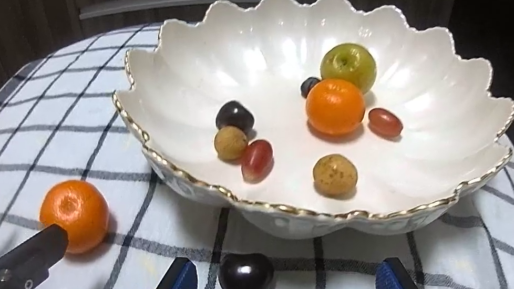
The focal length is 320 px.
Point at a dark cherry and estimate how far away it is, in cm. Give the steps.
Pixel: (245, 275)
Edge pixels: (218, 278), (273, 278)
Size in pixels = 273 - 218 = 55 px
True size ≈ 2.8 cm
Distance = focal length × true size / size in pixels = 320 × 2.8 / 55 = 16.3 cm
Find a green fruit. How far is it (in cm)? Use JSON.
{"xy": [347, 62], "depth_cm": 24.7}
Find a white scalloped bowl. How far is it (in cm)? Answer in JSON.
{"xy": [254, 57], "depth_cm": 30.7}
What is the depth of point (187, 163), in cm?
19.6
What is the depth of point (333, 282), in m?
0.17
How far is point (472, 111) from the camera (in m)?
0.21
